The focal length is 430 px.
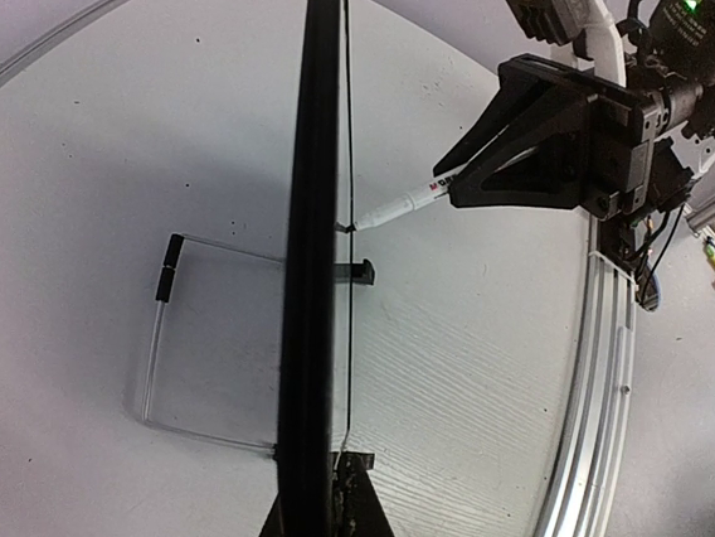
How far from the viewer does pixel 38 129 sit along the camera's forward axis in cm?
32.4

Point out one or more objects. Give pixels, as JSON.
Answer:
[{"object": "clear wire stand", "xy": [159, 334]}]

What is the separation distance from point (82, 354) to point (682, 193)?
66.1 cm

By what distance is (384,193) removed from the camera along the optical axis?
43.1 cm

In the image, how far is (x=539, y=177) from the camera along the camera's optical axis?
0.21 metres

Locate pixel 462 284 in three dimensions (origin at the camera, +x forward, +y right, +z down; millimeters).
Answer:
(418, 105, 16)

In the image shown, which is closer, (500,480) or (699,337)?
(500,480)

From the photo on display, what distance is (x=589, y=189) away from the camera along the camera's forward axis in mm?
205

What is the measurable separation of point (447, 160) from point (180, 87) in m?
0.34

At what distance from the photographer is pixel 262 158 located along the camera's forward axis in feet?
1.31

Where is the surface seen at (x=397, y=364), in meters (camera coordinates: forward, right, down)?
(0.358, 0.034, 0.082)

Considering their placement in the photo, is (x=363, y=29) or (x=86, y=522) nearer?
(x=86, y=522)

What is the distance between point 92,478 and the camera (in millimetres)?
237

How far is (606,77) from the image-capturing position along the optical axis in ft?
0.60

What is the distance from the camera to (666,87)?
198mm

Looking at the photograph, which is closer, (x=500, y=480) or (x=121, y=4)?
(x=500, y=480)

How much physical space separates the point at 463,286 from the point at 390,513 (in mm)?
223

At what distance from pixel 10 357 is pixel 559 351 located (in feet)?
1.69
